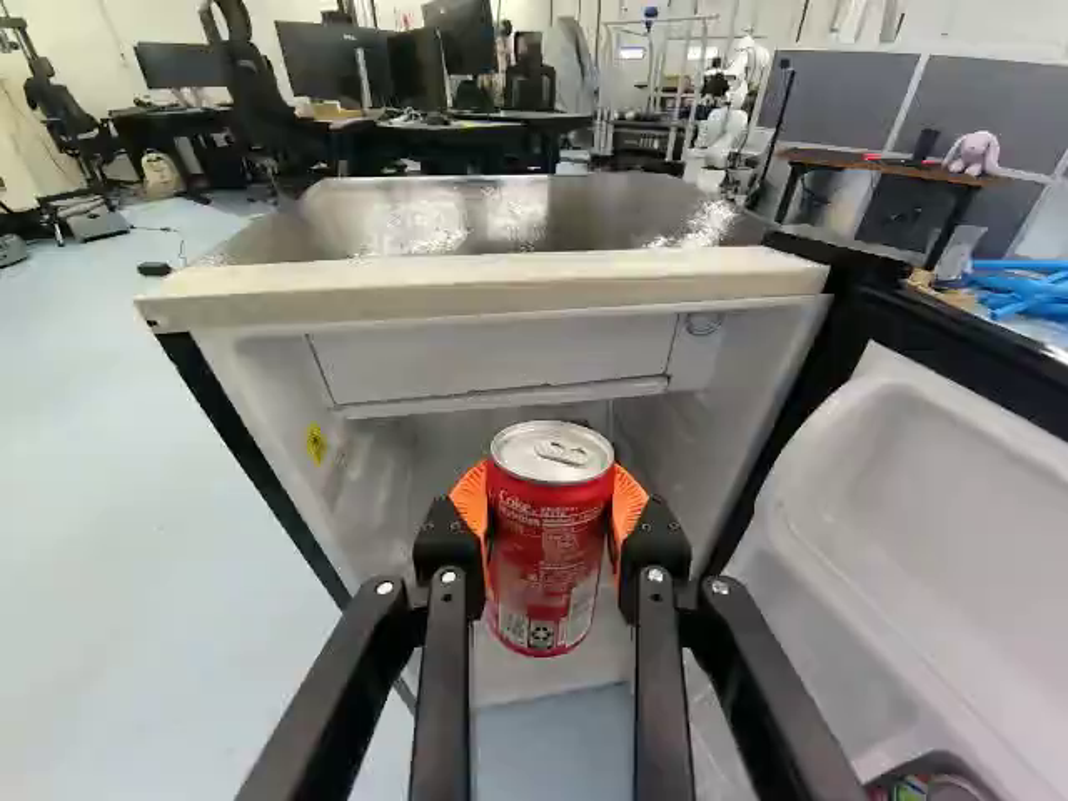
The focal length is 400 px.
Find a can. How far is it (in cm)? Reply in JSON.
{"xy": [551, 474], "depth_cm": 16.6}
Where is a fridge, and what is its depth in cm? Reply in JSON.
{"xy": [846, 441], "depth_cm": 26.4}
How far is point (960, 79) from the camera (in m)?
2.12
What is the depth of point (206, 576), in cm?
92.3
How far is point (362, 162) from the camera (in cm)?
186.6
